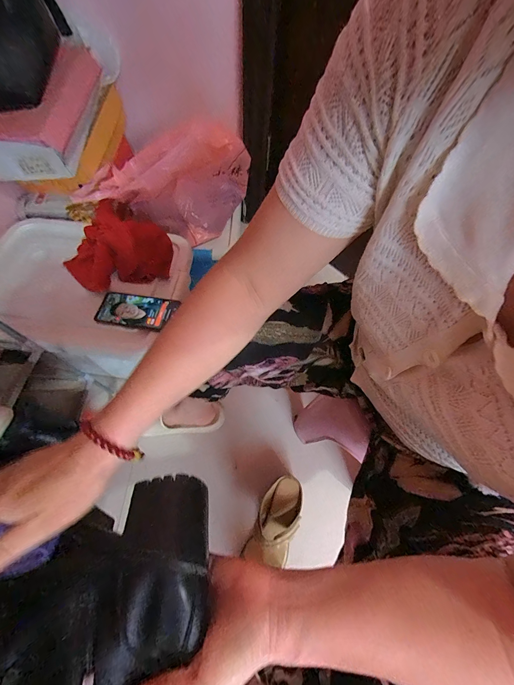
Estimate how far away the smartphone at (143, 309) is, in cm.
58.9
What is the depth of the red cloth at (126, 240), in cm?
61.8
